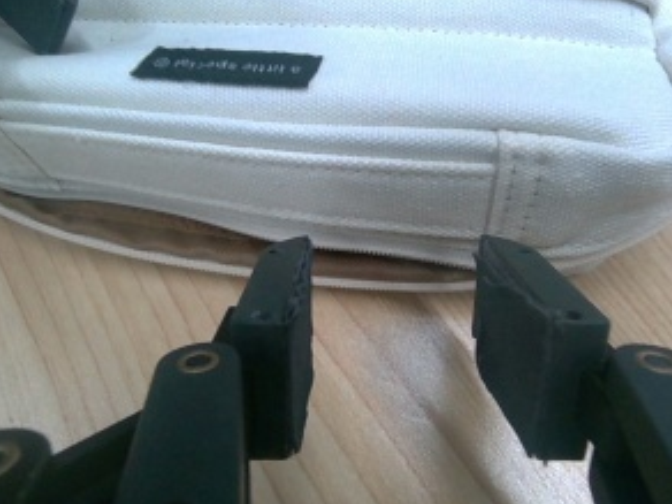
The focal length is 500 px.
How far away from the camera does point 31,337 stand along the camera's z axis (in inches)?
5.52

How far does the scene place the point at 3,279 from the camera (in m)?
0.150

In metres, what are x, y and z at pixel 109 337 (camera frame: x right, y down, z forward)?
(-0.061, 0.023, 0.138)

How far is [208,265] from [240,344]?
7.6 cm

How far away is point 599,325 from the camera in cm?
6.7

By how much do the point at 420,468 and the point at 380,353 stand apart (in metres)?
0.029

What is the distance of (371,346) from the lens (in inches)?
5.10

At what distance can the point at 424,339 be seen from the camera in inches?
5.08

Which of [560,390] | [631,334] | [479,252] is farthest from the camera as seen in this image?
[631,334]

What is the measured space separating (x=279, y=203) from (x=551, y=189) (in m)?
0.058

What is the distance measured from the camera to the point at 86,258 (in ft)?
0.493

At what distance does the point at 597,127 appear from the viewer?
3.77 inches

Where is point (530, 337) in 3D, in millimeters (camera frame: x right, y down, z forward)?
(29, 13, 73)

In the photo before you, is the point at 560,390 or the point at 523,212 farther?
the point at 523,212

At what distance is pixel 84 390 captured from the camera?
5.18 inches

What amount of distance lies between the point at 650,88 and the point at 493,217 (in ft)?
0.148

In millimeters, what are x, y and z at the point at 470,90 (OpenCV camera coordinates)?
(27, -32, 99)

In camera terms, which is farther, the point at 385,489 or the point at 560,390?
the point at 385,489

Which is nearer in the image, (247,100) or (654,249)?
(247,100)

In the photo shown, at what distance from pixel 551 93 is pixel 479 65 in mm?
17

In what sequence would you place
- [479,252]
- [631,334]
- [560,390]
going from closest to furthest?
[560,390], [479,252], [631,334]

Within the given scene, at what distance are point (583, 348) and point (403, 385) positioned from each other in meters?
0.062

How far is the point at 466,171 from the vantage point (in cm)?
10.0
